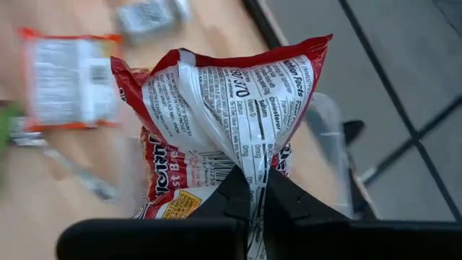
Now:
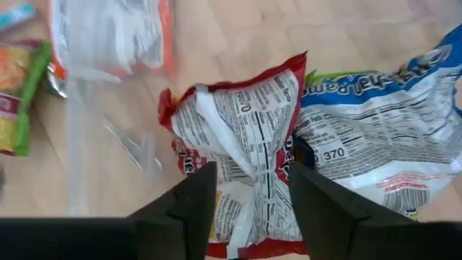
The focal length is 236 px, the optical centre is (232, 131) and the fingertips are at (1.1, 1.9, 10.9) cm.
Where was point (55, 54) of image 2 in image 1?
[31, 109]
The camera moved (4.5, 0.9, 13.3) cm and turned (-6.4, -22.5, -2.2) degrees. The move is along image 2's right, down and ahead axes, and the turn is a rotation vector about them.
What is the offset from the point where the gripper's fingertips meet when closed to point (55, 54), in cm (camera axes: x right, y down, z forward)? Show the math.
Same point in image 1: (31, 109)
Lens distortion: small
Corrected for the turn = (31, 109) rotated by (6.4, 22.5, 2.2) degrees = (155, 84)
Shift in x = 155 − 55 = 100 px
Pixels from centre = 155 − 232 = -77 px
Depth = (focal length × move right − pixels from centre × move ahead) / shift = (236 × 4.5 − (-77) × 13.3) / 100 = (1062 − (-1024.1)) / 100 = 2086.1 / 100 = 20.9 cm
Right of the camera ≈ -15.9 cm
Down from the camera ≈ -6.9 cm
Offset = (right, down, depth) − fingertips = (-15.9, -6.9, 20.9) − (1.1, 1.9, 10.9) = (-17.0, -8.8, 10.0) cm
Between the fingers? no
